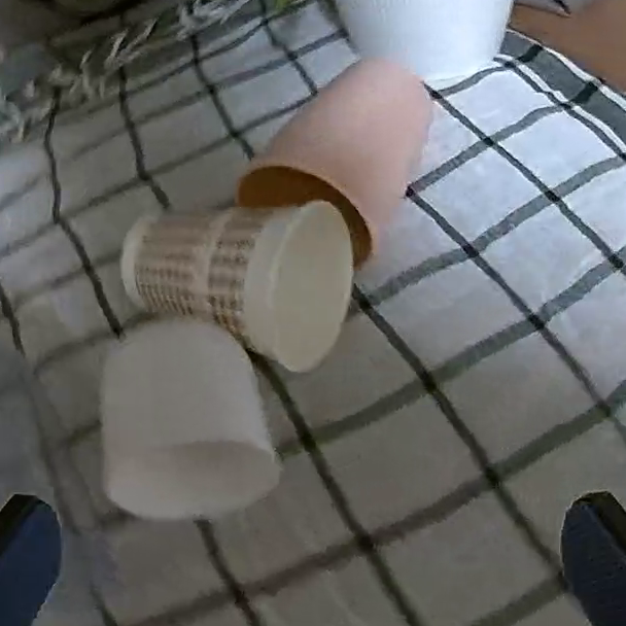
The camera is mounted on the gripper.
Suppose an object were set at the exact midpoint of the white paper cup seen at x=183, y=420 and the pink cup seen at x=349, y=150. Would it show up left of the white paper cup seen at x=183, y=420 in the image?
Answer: no
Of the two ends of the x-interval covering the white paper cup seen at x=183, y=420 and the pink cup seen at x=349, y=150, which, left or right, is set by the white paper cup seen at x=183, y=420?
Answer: left
